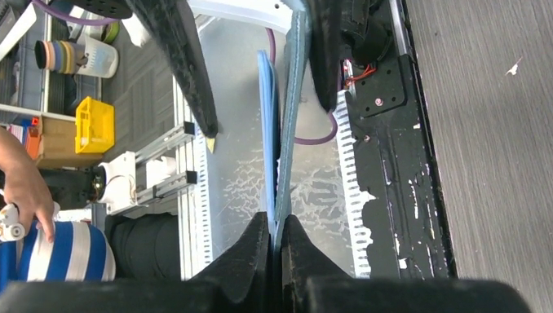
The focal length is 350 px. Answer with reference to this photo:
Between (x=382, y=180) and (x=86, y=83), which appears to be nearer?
(x=382, y=180)

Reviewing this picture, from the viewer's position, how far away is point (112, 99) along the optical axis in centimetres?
342.6

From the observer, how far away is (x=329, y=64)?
0.131m

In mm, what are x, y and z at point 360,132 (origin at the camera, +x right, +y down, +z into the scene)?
(121, -34, 511)

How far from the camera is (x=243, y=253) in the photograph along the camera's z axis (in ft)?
0.306

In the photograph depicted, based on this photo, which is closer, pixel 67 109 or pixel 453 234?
pixel 453 234

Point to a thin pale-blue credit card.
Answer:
(267,138)

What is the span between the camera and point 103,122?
10.825ft

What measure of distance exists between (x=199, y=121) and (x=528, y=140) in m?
0.373

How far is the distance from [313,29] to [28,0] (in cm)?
53.0

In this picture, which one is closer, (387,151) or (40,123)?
(387,151)

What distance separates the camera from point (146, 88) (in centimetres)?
291.0

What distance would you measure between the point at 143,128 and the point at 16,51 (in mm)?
1554

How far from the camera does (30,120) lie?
3275 millimetres

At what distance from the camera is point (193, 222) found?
77.9cm

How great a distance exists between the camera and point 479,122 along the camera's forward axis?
1.321 feet

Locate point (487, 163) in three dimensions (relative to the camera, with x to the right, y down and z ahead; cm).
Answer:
(23.8, 0.8, 39.1)

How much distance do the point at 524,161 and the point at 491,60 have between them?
0.122 meters
